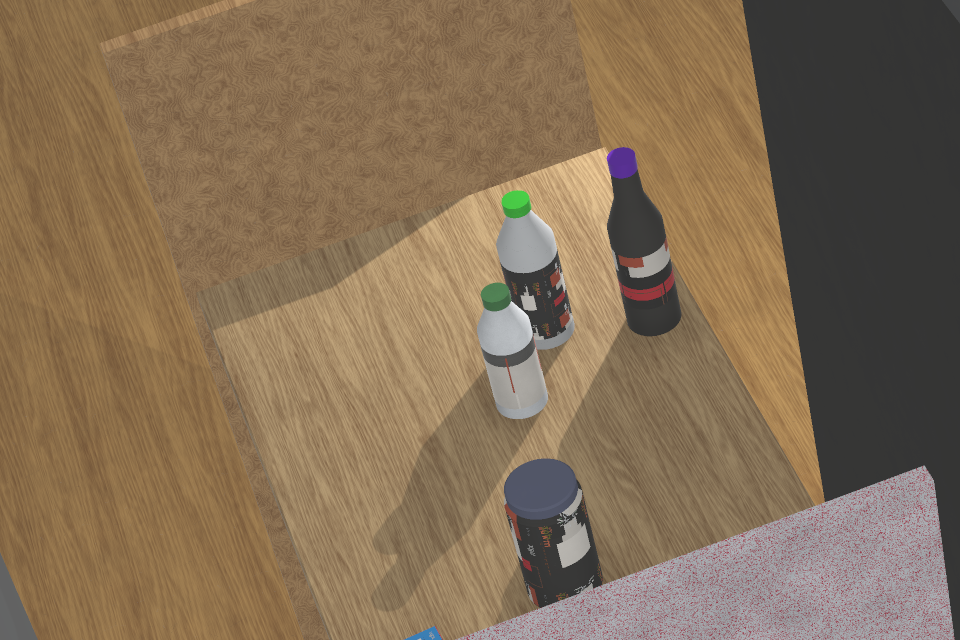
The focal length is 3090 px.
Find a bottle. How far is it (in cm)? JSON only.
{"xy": [640, 251], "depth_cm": 326.3}
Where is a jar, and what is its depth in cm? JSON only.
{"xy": [551, 531], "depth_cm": 299.2}
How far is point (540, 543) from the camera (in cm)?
300.4
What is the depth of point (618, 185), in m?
3.224
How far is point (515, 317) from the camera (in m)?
3.216
